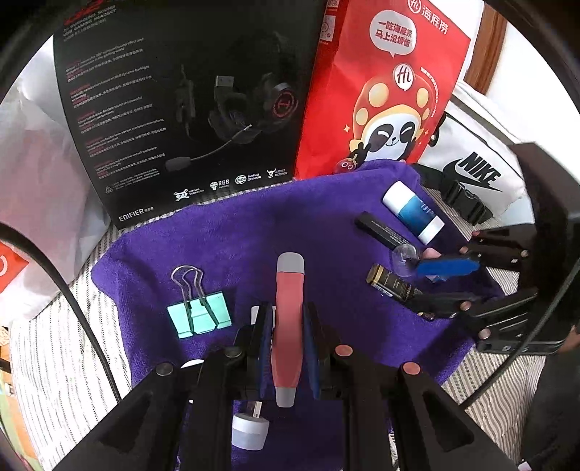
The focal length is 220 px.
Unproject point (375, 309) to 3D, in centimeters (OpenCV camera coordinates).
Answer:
(7.4, 6.2, 17.2)

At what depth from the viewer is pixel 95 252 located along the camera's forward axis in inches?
6.52

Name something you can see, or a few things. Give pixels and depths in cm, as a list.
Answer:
- black headset box (181, 109): 13.7 cm
- red pen (289, 326): 10.9 cm
- red panda bag (384, 87): 17.9 cm
- mint binder clip (198, 312): 13.5 cm

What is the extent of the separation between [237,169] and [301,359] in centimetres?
18.0

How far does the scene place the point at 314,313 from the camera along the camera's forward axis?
0.106 m

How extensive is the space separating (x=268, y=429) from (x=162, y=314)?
107 mm

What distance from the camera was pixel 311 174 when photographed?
24.5cm

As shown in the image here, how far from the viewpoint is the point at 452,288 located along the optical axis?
194 mm

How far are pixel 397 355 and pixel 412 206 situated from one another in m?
0.156

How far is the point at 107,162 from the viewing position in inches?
5.12

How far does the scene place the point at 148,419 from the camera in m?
0.037

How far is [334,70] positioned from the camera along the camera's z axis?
15.0cm

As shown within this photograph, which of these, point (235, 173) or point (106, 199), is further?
point (235, 173)

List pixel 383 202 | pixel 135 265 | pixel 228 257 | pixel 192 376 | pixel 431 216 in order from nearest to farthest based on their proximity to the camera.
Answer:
pixel 192 376 < pixel 135 265 < pixel 228 257 < pixel 431 216 < pixel 383 202

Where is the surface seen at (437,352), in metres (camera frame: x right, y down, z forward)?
(0.137, 0.104, 0.150)

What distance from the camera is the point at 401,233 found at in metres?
0.230

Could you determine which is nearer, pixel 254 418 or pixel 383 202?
pixel 254 418

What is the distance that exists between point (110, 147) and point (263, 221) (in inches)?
5.97
